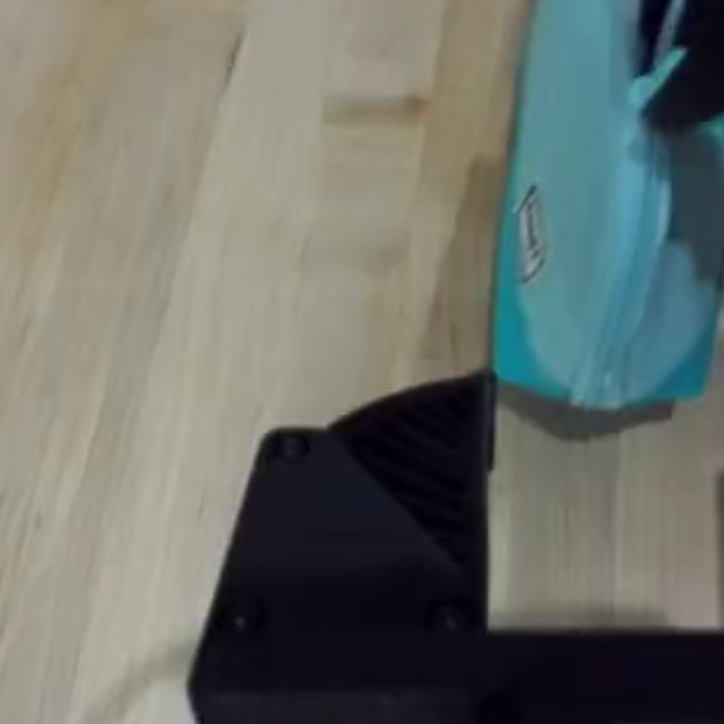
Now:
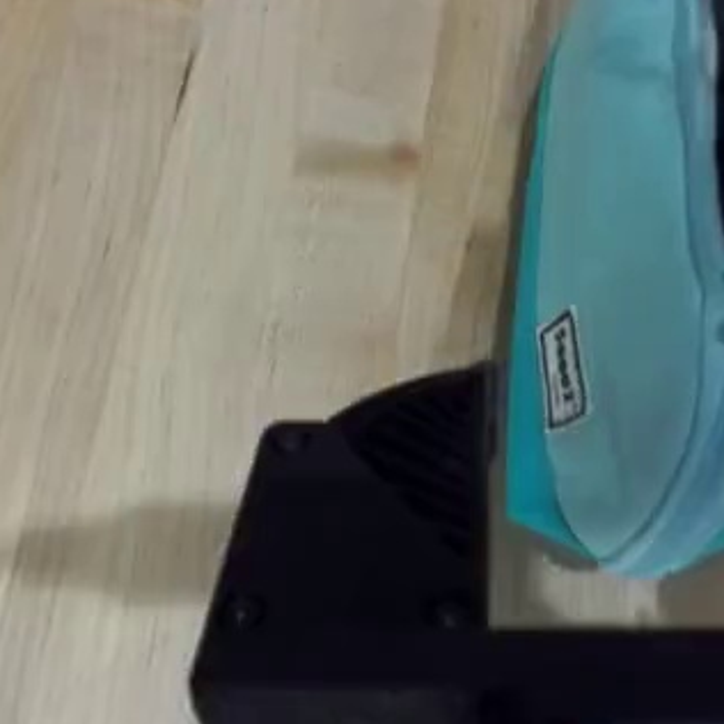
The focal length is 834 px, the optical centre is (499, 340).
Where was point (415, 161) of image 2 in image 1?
[425, 107]
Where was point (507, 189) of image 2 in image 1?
[506, 125]
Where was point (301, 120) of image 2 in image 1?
[327, 82]
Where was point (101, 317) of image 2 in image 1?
[164, 244]
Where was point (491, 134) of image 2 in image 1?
[492, 81]
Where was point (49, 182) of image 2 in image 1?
[124, 142]
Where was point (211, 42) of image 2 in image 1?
[254, 26]
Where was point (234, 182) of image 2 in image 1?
[272, 134]
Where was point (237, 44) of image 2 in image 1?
[275, 26]
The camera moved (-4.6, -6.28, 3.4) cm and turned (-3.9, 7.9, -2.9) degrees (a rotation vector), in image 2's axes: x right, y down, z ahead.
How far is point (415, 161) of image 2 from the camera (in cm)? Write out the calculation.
In image 1: (425, 107)
Lens distortion: small
Without the rotation = (425, 107) rotated by (3.9, -7.9, 2.9) degrees = (318, 32)
Parallax in y = 32 - 161 = -129 px
Pixels from centre = 32 - 340 = -308 px
Depth = (focal length · move down - pixels from centre · move ahead) / parallax = (834 · (-6.28) - (-308) · 3.4) / (-129) = (-5237.52 - (-1047.2)) / (-129) = -4190.32 / (-129) = 32.5 cm
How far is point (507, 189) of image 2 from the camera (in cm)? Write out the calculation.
In image 1: (506, 125)
Lens distortion: small
Without the rotation = (506, 125) rotated by (3.9, -7.9, 2.9) degrees = (402, 59)
Parallax in y = 59 - 189 = -130 px
Pixels from centre = 59 - 340 = -281 px
Depth = (focal length · move down - pixels from centre · move ahead) / parallax = (834 · (-6.28) - (-281) · 3.4) / (-130) = (-5237.52 - (-955.4)) / (-130) = -4282.12 / (-130) = 32.9 cm
